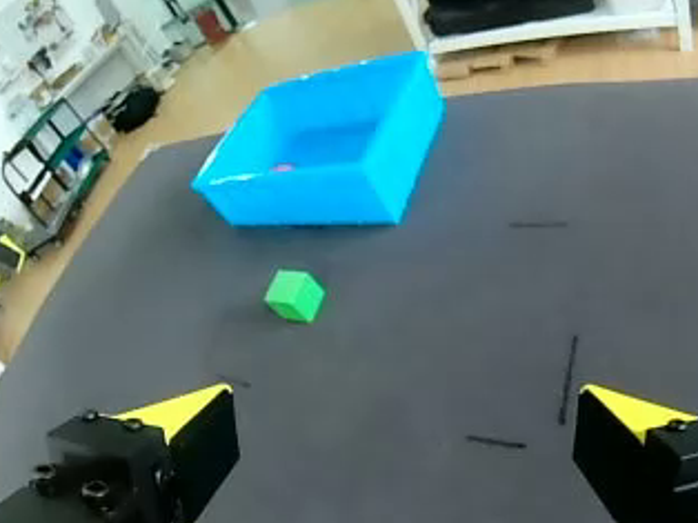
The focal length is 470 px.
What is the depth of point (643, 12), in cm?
148.4
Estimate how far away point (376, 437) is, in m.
0.28
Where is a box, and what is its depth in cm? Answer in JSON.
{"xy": [332, 179], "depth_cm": 37.1}
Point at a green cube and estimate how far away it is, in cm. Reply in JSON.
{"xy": [292, 297], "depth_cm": 35.3}
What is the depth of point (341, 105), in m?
0.52
